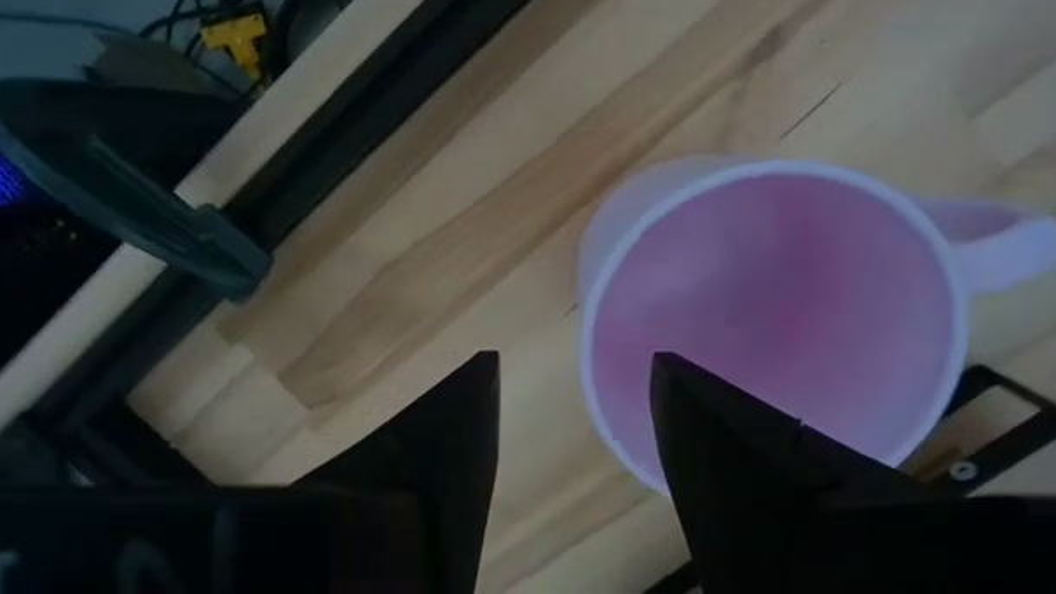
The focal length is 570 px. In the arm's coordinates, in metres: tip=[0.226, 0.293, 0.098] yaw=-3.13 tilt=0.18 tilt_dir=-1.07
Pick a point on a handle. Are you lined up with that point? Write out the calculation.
Handle: pixel (1008, 241)
Where the gripper would land: (584, 280)
Gap right in the image ≈ 0.099 m
Gap up in the image ≈ 0.024 m
Image right, in the arm's axes = (cos(yaw), sin(yaw)) = (cos(-3.13), sin(-3.13)) = (-1.000, -0.012)
Image up, in the arm's axes = (-sin(yaw), cos(yaw)) = (0.012, -1.000)
Move = gap right × image right + gap up × image up = 0.099 × (-1.000, -0.012) + 0.024 × (0.012, -1.000) = (-0.099, -0.025) m
Target = tip + move = (0.226, 0.293) + (-0.099, -0.025) = (0.127, 0.268) m
Length of the move = √((-0.099)² + (-0.025)²) = 0.102 m
Lined up (within 0.02 m)? 0.102 ≥ 0.02, so no
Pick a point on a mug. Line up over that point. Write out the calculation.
Mug: pixel (767, 268)
Where the gripper would land: (584, 280)
Gap right in the image ≈ 0.063 m
Gap up in the image ≈ 0.007 m
Image right, in the arm's axes = (cos(yaw), sin(yaw)) = (cos(-3.13), sin(-3.13)) = (-1.000, -0.012)
Image up, in the arm's axes = (-sin(yaw), cos(yaw)) = (0.012, -1.000)
Move = gap right × image right + gap up × image up = 0.063 × (-1.000, -0.012) + 0.007 × (0.012, -1.000) = (-0.063, -0.008) m
Target = tip + move = (0.226, 0.293) + (-0.063, -0.008) = (0.163, 0.285) m
Length of the move = √((-0.063)² + (-0.008)²) = 0.064 m
Lined up already (within 0.02 m)? 0.064 ≥ 0.02, so no
